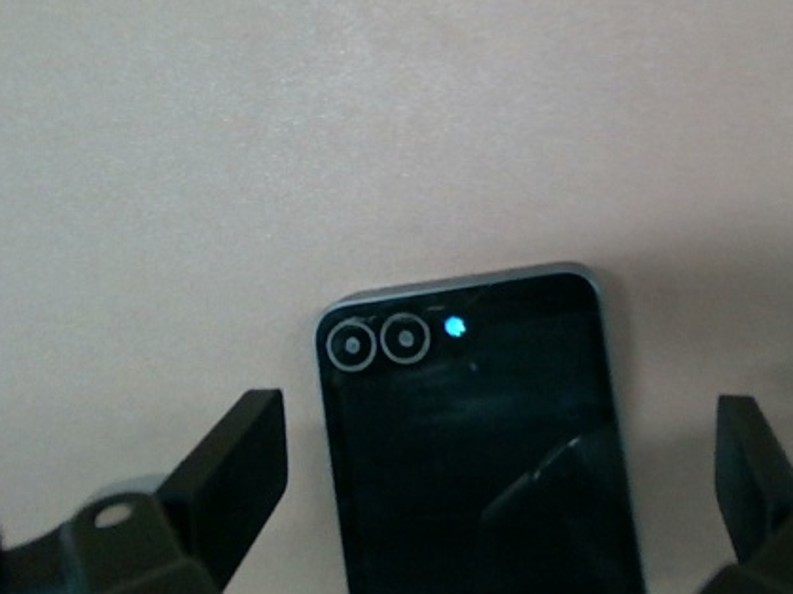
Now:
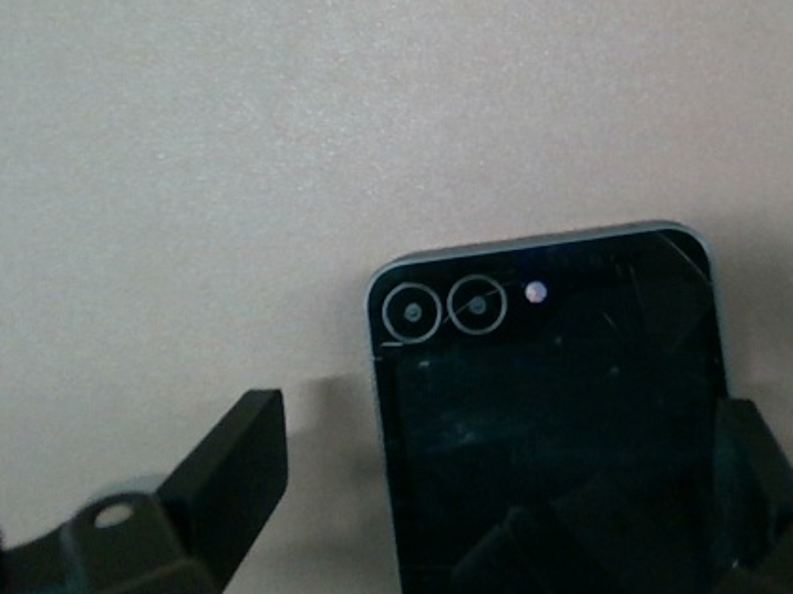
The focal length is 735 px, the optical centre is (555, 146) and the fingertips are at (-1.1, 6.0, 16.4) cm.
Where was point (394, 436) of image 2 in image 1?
[339, 448]
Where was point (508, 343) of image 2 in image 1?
[432, 369]
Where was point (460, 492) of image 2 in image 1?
[397, 495]
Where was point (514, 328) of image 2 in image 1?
[436, 357]
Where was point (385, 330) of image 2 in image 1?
[329, 360]
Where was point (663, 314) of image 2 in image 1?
[565, 340]
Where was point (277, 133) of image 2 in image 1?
[249, 168]
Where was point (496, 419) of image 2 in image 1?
[426, 431]
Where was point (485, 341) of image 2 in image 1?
[413, 368]
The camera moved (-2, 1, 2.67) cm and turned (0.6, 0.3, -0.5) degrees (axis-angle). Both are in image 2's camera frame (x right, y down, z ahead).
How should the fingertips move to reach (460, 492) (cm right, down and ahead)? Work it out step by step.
Match in image 1: (397, 495)
Lens distortion: small
With the camera's turn undone = (397, 495) rotated by (-0.6, -0.3, 0.5) degrees = (389, 503)
Disparity in x = 389 − 460 = -71 px
Pixels from centre = 389 − 555 = -166 px
Depth = (focal length × move right − pixels from centre × move ahead) ÷ disparity = (735 × (-2) − (-166) × 2.67) ÷ (-71) = (-1470 − (-443.22)) ÷ (-71) = -1026.78 ÷ (-71) = 14.5 cm
Right of the camera = (x − centre x) × depth ÷ focal length = (460 − 555) × 14.5 ÷ 735 = -1.9 cm
Down from the camera = (y − centre y) × depth ÷ focal length = (492 − 146) × 14.5 ÷ 735 = 6.8 cm
Offset = (right, down, depth) − fingertips = (-1.9, 6.8, 14.5) − (-1.1, 6.0, 16.4) = (-0.8, 0.8, -1.9) cm
If I closed now, would that point be between the fingertips? yes
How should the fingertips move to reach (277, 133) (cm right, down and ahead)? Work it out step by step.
Match in image 1: (249, 168)
Lens distortion: small
With the camera's turn undone = (249, 168) rotated by (-0.6, -0.3, 0.5) degrees = (244, 173)
Disparity in y = 173 − 133 = 40 px
Pixels from centre = 173 − 146 = 27 px
Depth = (focal length × move down − pixels from centre × move ahead) ÷ disparity = (735 × 1 − 27 × 2.67) ÷ 40 = (735 − 72.09) ÷ 40 = 662.91 ÷ 40 = 16.6 cm
Right of the camera = (x − centre x) × depth ÷ focal length = (277 − 555) × 16.6 ÷ 735 = -6.3 cm
Down from the camera = (y − centre y) × depth ÷ focal length = (133 − 146) × 16.6 ÷ 735 = -0.3 cm
Offset = (right, down, depth) − fingertips = (-6.3, -0.3, 16.6) − (-1.1, 6.0, 16.4) = (-5.2, -6.3, 0.2) cm
If I closed now, would that point be between the fingertips? no
